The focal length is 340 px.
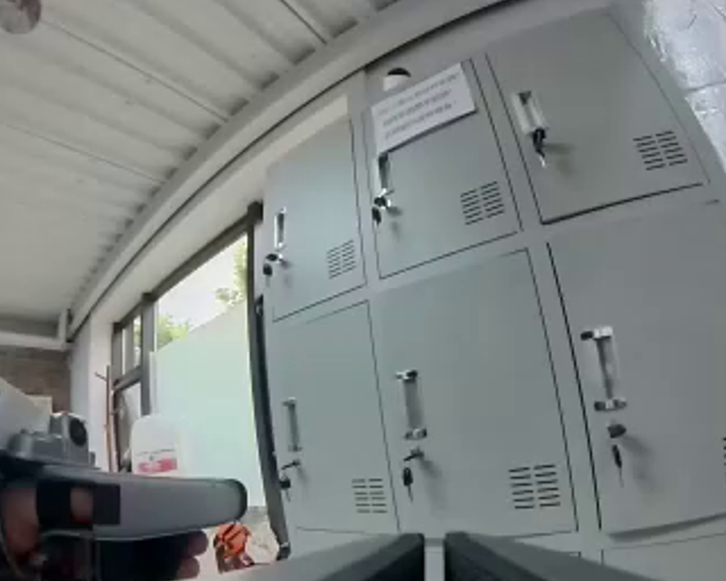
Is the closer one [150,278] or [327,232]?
[327,232]

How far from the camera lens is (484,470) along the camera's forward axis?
423 millimetres

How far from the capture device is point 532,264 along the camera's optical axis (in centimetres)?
47.5

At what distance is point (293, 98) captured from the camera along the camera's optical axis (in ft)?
6.276

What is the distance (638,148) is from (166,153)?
274.8cm

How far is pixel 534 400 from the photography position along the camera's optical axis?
16.34 inches

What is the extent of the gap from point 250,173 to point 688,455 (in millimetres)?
2504

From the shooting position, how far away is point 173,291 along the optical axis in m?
3.272

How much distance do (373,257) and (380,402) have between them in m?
0.270

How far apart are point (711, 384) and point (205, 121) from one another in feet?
8.817

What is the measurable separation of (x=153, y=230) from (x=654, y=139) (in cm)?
328.5

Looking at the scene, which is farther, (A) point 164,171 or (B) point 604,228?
(A) point 164,171

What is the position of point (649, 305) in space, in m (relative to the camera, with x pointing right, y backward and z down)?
(0.368, -0.354, 0.002)

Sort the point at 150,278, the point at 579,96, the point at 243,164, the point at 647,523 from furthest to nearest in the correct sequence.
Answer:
the point at 150,278 > the point at 243,164 > the point at 579,96 > the point at 647,523

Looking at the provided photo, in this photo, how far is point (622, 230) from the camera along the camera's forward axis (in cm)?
40.4

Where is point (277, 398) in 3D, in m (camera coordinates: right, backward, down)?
(-0.190, -0.720, 0.226)

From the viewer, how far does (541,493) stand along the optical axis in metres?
0.368

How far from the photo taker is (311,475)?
615 millimetres

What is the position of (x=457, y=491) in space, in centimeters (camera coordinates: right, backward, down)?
(13.4, -43.5, 29.6)

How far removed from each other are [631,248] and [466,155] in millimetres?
329

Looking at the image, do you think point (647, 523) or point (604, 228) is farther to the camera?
point (604, 228)

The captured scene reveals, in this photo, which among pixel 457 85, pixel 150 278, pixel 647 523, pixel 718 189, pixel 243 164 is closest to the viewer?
pixel 647 523

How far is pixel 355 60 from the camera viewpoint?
170.8 cm
